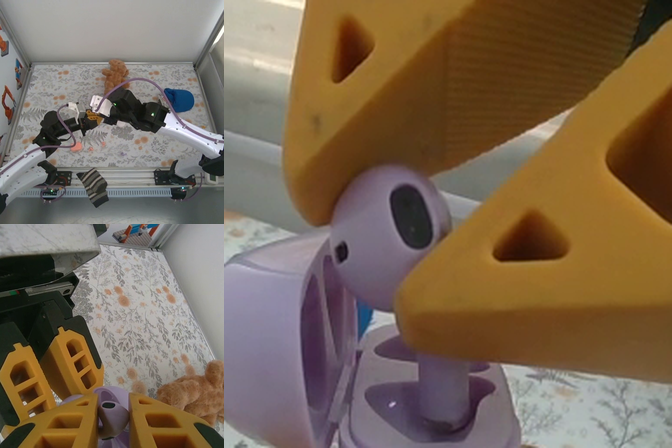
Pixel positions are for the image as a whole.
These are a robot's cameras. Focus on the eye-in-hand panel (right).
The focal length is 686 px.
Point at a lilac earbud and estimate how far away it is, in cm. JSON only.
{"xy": [387, 222], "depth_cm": 6.7}
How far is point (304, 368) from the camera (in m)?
0.075
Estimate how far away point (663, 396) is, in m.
0.635
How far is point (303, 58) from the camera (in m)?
0.068
